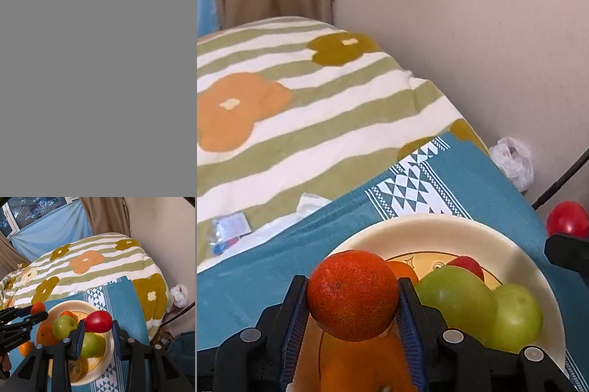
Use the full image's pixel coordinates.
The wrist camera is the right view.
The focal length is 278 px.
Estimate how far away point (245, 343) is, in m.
0.070
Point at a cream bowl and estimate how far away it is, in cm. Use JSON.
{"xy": [449, 231], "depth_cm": 19.6}
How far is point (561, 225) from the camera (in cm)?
12.2
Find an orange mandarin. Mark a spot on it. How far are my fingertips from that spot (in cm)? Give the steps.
Where the fingertips would meet: at (352, 285), depth ≈ 13.1 cm
Orange mandarin: at (354, 301), depth ≈ 9.7 cm
Forward = object depth − fingertip depth = 9.7 − 13.1 = -3.4 cm
Right of the fingertips ≈ 0.1 cm
Down from the fingertips ≈ -0.3 cm
Straight-line distance = √(forward² + right² + down²) = √((-3.4)² + 0.1² + (-0.3)²) = 3.4 cm
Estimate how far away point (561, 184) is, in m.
0.452
